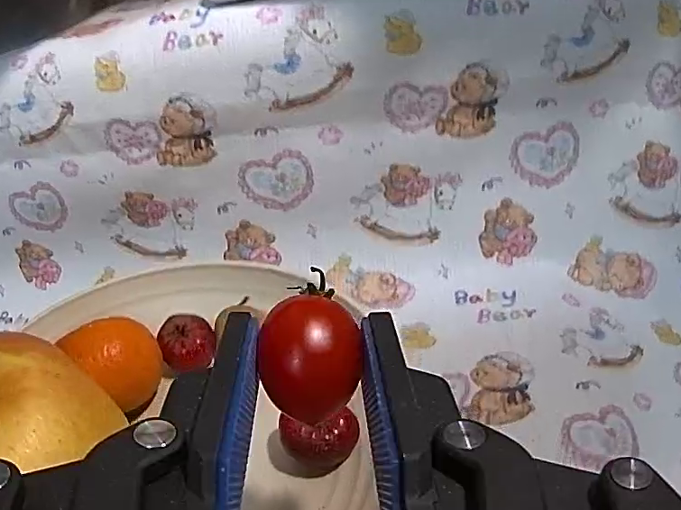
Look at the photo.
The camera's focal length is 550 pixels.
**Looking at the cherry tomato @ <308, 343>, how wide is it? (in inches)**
1.0 in wide.

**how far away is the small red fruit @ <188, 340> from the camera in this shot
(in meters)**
Its depth is about 0.224 m.

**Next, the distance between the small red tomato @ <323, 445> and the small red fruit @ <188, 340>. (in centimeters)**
Straight line: 8.0 cm.

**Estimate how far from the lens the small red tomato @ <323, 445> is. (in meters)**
0.171 m.

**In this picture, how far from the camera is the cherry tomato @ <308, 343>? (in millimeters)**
The camera is 113 mm from the cherry tomato @ <308, 343>.

